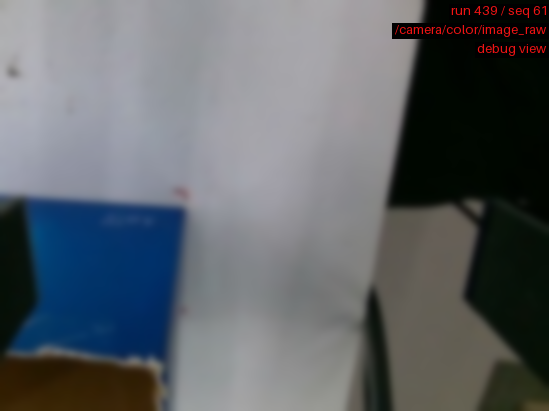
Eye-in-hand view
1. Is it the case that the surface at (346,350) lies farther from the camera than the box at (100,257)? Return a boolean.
True
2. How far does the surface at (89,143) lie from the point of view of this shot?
29.8 centimeters
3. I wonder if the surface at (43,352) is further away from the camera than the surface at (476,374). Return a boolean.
False
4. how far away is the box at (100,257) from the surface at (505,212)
20.2 centimeters
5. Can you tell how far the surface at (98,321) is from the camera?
18.9 centimeters
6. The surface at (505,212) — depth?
9.5 centimeters
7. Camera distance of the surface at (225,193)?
32.4 centimeters
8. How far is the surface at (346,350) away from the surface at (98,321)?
24.6 centimeters
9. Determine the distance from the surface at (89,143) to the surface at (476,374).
116.7 centimeters
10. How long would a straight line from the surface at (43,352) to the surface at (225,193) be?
18.0 centimeters
